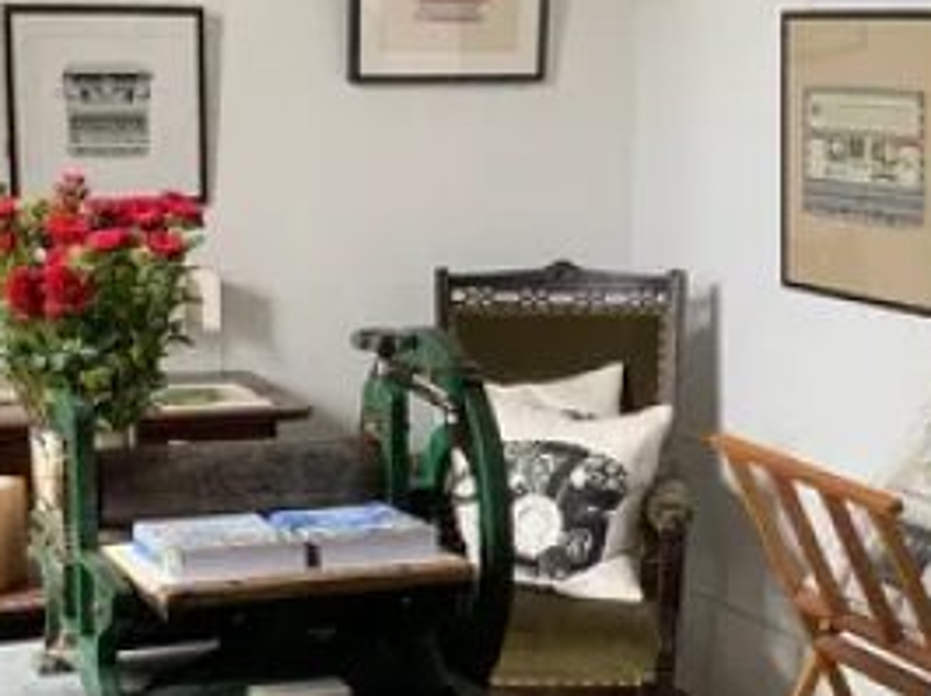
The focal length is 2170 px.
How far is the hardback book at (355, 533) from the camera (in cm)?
252.5
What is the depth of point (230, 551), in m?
2.455
